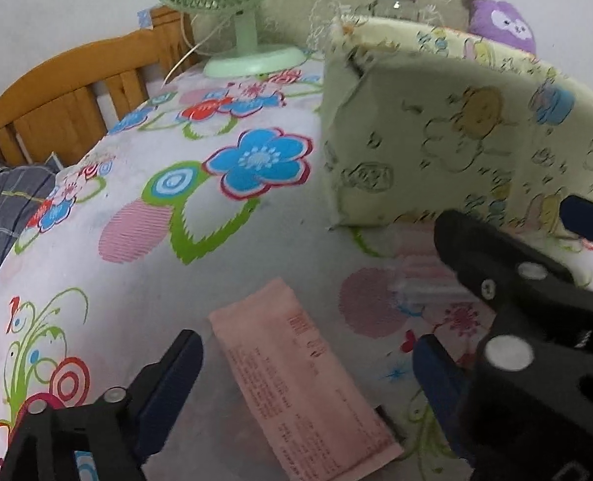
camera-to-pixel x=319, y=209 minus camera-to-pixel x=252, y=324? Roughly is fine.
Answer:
58 mm.
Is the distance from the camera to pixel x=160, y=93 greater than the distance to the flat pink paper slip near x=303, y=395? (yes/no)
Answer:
Yes.
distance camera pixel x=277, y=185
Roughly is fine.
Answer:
199 mm.
